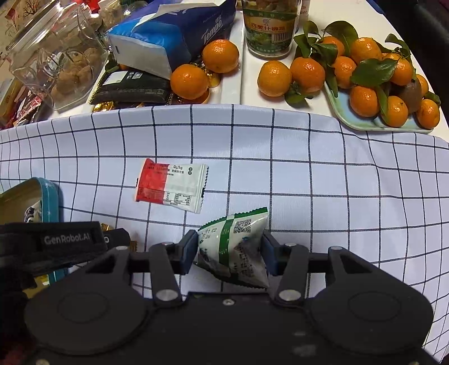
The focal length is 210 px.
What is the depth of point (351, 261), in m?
0.073
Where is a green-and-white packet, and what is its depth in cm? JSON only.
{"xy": [228, 241], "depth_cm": 12.8}
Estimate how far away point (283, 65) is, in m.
0.198
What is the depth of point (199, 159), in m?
0.216
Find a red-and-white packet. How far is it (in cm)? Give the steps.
Position in the image: (176, 185)
Edge pixels: (167, 204), (174, 164)
Size in the image = √((174 - 167)² + (204 - 164)²) = 41 px
Real size ≈ 4.0 cm
Distance = focal length × real size / size in the image = 210 × 4.0 / 41 = 20.5 cm
